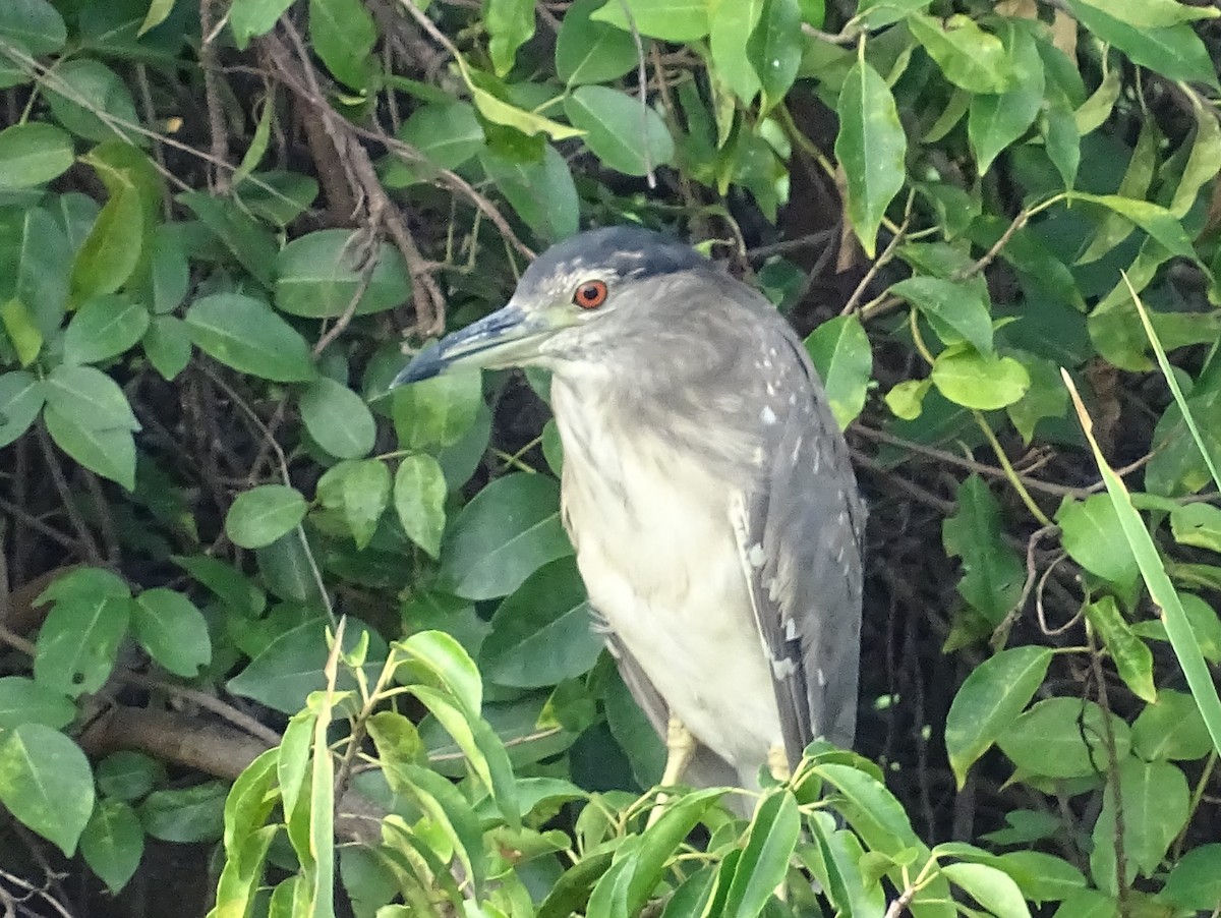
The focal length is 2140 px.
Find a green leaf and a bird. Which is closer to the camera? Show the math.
Green leaf: pixel (869, 151), depth ≈ 88.8 cm
Bird: pixel (695, 495), depth ≈ 102.7 cm
Compare the depths: 88.8 < 102.7
Closer to the camera: green leaf
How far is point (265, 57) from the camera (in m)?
1.01
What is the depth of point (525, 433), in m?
1.16
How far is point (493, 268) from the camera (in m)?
1.08
